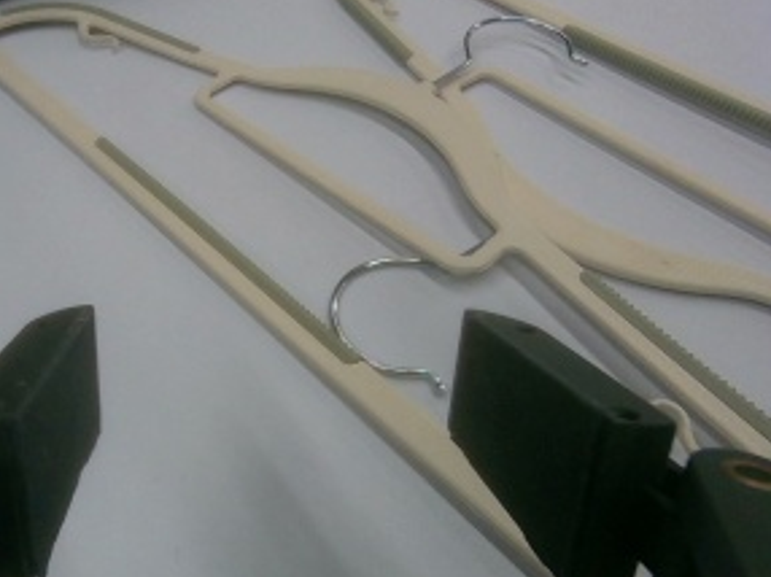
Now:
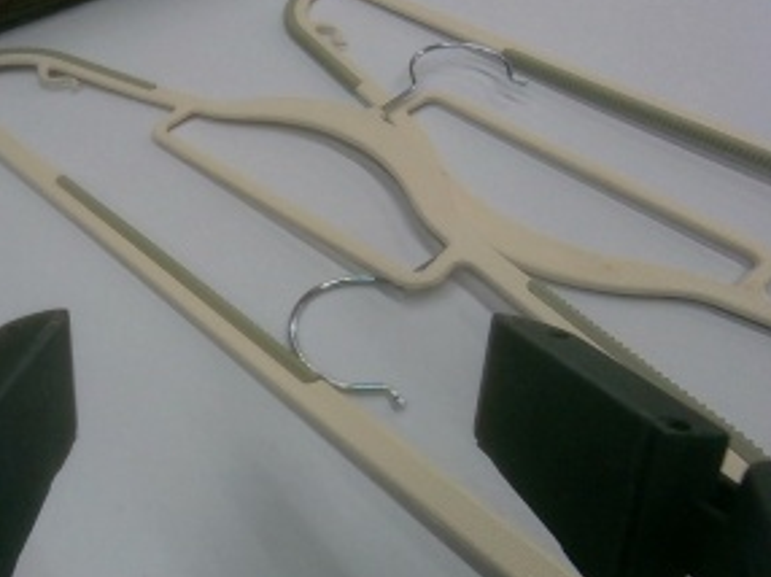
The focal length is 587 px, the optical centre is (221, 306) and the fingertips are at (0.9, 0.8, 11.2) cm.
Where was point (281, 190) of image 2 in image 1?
[326, 164]
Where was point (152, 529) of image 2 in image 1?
[183, 502]
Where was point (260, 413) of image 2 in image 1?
[298, 392]
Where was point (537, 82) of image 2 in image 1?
[599, 62]
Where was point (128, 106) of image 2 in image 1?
[169, 68]
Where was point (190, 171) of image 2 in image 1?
[232, 139]
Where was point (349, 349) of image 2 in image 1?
[391, 331]
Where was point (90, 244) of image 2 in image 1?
[129, 211]
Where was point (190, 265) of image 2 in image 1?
[231, 237]
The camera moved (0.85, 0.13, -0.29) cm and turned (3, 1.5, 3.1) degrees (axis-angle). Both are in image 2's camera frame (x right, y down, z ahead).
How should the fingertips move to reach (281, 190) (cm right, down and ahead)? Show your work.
Same point in image 1: (326, 164)
Lens distortion: small
Without the rotation = (326, 164) rotated by (-3, -1.5, -3.1) degrees = (302, 192)
Parallax in x = 302 − 281 = 21 px
Pixels from centre = 302 − 221 = 81 px
Depth = (focal length × move right − pixels from centre × move ahead) ÷ parallax = (587 × 0.85 − 81 × (-0.29)) ÷ 21 = (498.95 − (-23.49)) ÷ 21 = 522.44 ÷ 21 = 24.9 cm
Right of the camera = (x − centre x) × depth ÷ focal length = (281 − 221) × 24.9 ÷ 587 = 2.5 cm
Down from the camera = (y − centre y) × depth ÷ focal length = (190 − 306) × 24.9 ÷ 587 = -4.9 cm
From the fingertips = (right, down, depth) − fingertips = (2.5, -4.9, 24.9) − (0.9, 0.8, 11.2) = (1.6, -5.7, 13.7) cm
Between the fingers? no
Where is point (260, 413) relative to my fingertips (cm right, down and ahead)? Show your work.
Same point in image 1: (298, 392)
Lens distortion: small
Without the rotation = (298, 392) rotated by (-3, -1.5, -3.1) degrees = (288, 419)
Parallax in x = 288 − 260 = 28 px
Pixels from centre = 288 − 221 = 67 px
Depth = (focal length × move right − pixels from centre × move ahead) ÷ parallax = (587 × 0.85 − 67 × (-0.29)) ÷ 28 = (498.95 − (-19.43)) ÷ 28 = 518.38 ÷ 28 = 18.5 cm
Right of the camera = (x − centre x) × depth ÷ focal length = (260 − 221) × 18.5 ÷ 587 = 1.2 cm
Down from the camera = (y − centre y) × depth ÷ focal length = (413 − 306) × 18.5 ÷ 587 = 3.4 cm
From the fingertips = (right, down, depth) − fingertips = (1.2, 3.4, 18.5) − (0.9, 0.8, 11.2) = (0.3, 2.6, 7.3) cm
Between the fingers? no
